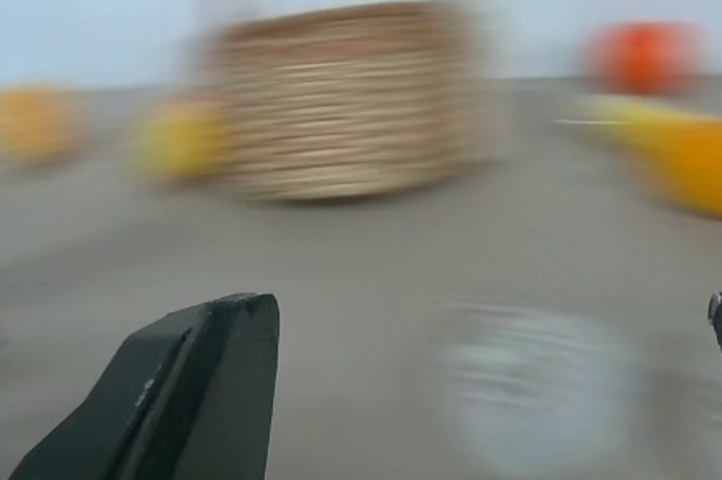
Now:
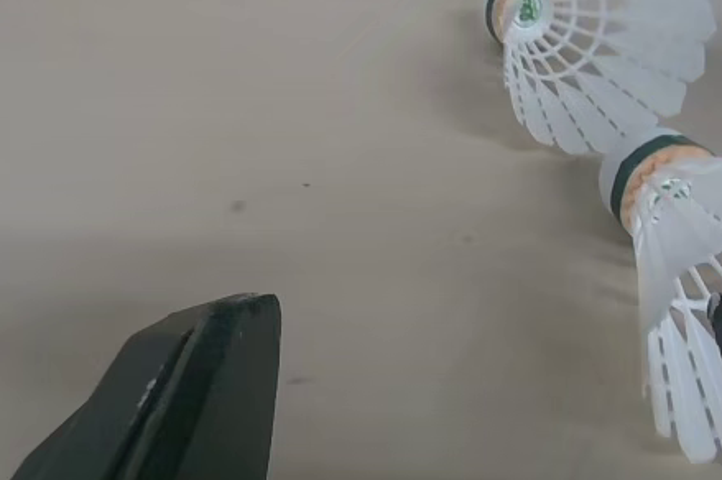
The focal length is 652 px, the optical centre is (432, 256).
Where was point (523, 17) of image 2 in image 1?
out of view
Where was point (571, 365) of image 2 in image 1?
out of view
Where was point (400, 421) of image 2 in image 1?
out of view
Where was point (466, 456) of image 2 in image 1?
out of view
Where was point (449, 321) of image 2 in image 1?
out of view
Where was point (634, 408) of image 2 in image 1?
out of view
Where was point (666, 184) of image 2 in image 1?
out of view
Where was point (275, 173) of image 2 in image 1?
out of view
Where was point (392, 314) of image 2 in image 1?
out of view
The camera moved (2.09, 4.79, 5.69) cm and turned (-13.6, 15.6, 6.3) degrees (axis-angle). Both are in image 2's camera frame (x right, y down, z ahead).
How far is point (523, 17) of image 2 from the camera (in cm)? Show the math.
Match in image 1: out of view, so can't triangulate
Depth ≈ 19.5 cm
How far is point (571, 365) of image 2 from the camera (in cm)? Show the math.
Match in image 1: out of view, so can't triangulate
Depth ≈ 13.6 cm
